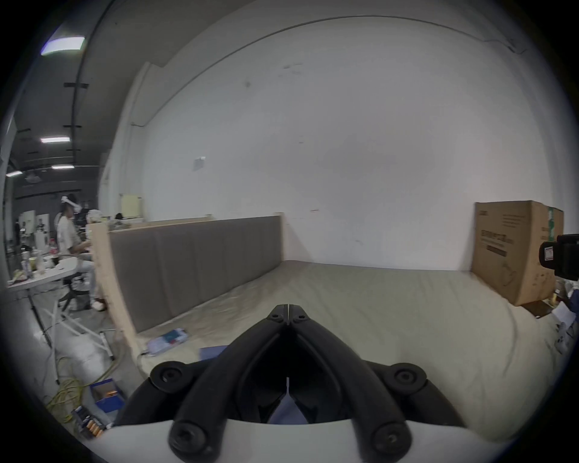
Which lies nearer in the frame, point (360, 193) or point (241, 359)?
point (241, 359)

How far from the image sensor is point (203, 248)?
667 mm

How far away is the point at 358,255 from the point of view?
3.852 feet

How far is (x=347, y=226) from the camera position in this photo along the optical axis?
119.1 cm

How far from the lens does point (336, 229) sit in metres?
1.228

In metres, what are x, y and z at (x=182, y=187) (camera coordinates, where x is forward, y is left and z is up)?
(1.909, 1.396, 0.589)

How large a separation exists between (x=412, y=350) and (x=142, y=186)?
408.9 centimetres

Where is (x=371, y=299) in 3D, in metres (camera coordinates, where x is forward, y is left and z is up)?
(0.667, -0.362, -0.299)

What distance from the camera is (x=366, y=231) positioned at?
1137 mm

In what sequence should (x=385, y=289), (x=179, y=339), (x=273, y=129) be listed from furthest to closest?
(x=273, y=129)
(x=385, y=289)
(x=179, y=339)

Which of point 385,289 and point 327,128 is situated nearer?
point 385,289

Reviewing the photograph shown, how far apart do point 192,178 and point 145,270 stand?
172.9 cm

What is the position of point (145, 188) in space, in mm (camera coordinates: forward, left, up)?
(2420, 2731, 821)

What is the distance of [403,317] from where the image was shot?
1.633ft

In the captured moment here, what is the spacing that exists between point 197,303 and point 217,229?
13.66 inches

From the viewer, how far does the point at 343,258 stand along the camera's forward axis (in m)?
1.227

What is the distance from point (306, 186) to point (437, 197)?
980mm

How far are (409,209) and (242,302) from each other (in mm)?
1164

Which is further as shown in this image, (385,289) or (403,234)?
(403,234)

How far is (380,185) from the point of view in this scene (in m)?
1.056

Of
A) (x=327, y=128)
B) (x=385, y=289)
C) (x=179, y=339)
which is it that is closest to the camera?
(x=179, y=339)

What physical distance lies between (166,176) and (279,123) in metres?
1.936

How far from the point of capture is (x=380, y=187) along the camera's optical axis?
105.8cm
